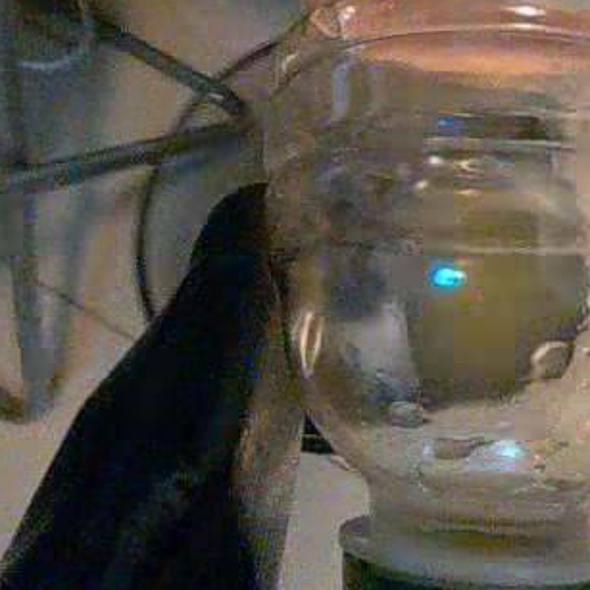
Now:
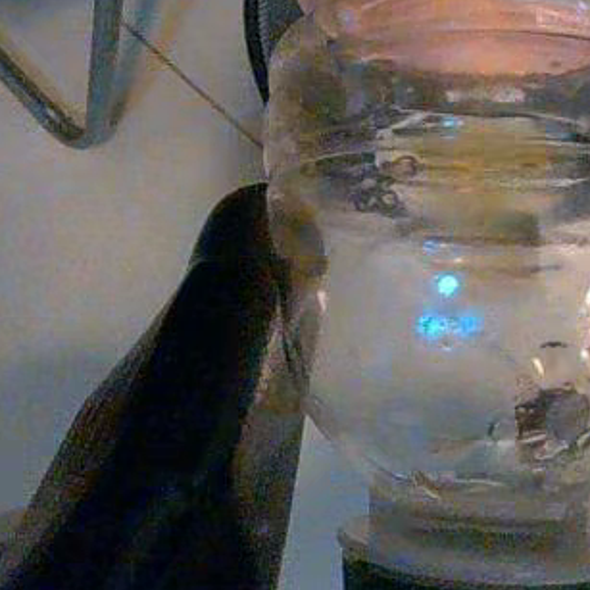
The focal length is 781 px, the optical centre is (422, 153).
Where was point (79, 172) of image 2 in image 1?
[28, 447]
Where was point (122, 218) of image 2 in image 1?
hidden
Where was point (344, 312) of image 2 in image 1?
moved
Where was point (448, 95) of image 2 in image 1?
moved
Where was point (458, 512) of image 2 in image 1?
moved
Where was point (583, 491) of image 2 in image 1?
on the gripper
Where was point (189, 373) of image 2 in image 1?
on the gripper
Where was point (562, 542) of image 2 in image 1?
on the gripper
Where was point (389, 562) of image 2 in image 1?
on the gripper
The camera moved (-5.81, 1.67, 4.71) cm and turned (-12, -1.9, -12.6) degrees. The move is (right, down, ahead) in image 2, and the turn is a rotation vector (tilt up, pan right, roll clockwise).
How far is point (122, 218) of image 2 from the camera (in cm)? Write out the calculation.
Match in image 1: hidden, so can't triangulate
Estimated depth ≈ 67.5 cm
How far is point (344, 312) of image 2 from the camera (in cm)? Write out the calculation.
Match in image 1: it moved, so can't triangulate
Estimated depth ≈ 7.7 cm
